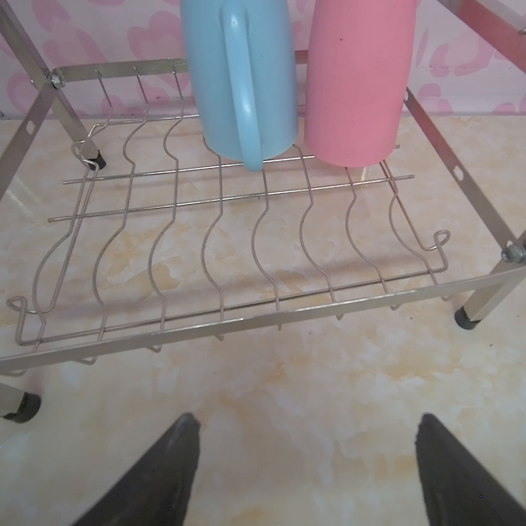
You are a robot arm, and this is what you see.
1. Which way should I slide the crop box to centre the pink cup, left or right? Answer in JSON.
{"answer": "right"}
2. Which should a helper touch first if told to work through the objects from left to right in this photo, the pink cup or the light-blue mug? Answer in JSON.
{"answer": "the light-blue mug"}
